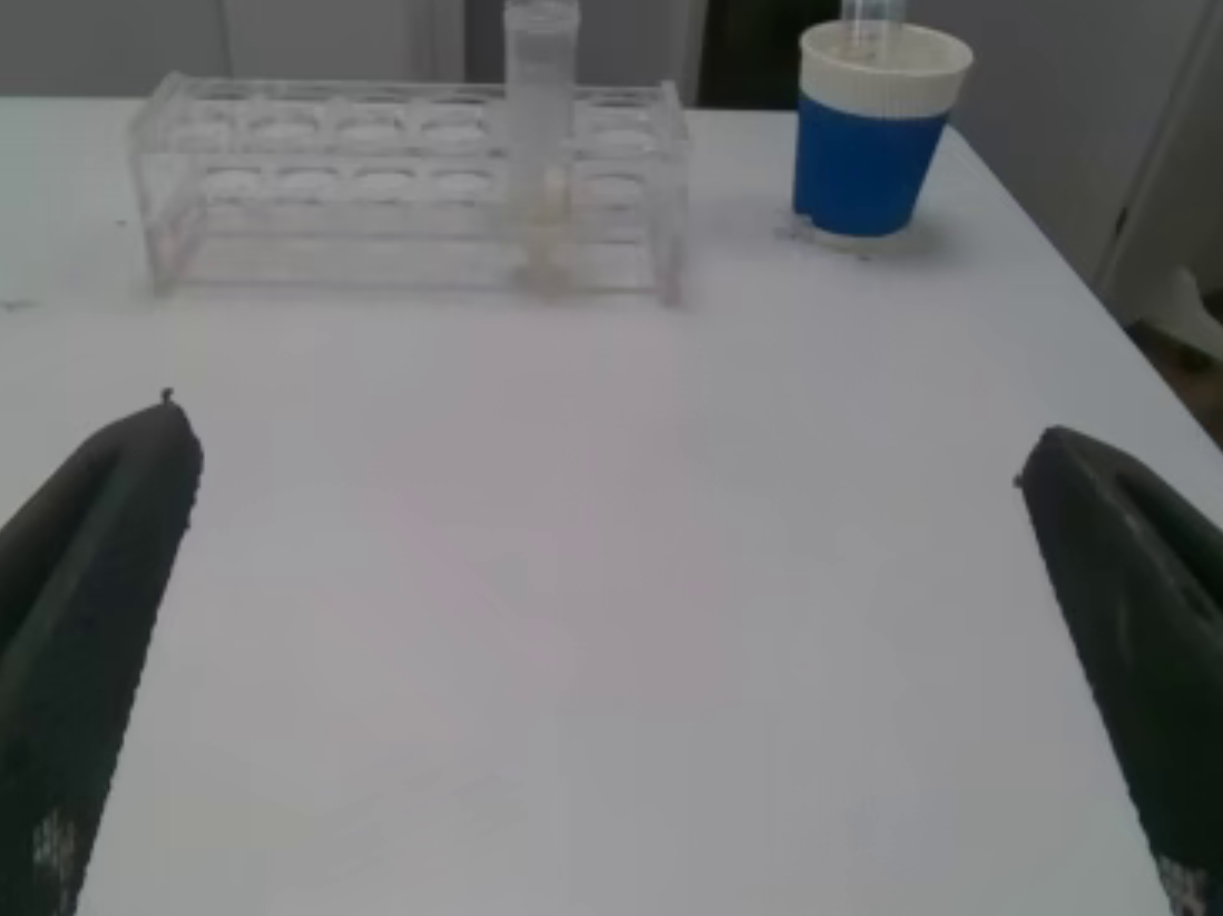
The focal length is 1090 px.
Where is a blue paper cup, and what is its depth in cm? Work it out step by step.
Position in the image: (873, 108)
Edges: (801, 127), (941, 136)
Span in pixels = √((941 − 801)² + (136 − 127)²) = 140 px
True span ≈ 6.4 cm
Distance = focal length × true span ÷ span in pixels = 1090 × 6.4 ÷ 140 = 49.8 cm
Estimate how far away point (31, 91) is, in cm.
140.2
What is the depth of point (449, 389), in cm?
43.5
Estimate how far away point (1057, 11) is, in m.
1.438
